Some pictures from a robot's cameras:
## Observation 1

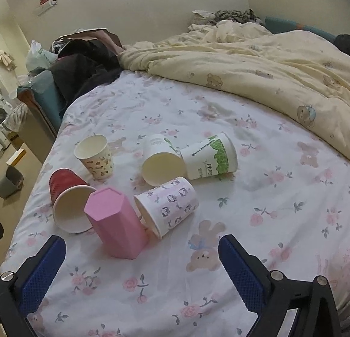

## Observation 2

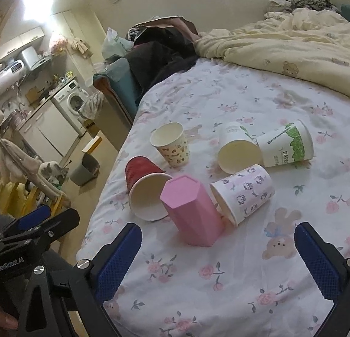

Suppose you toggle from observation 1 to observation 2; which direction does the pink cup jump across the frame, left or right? Right
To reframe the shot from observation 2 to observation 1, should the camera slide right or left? Right
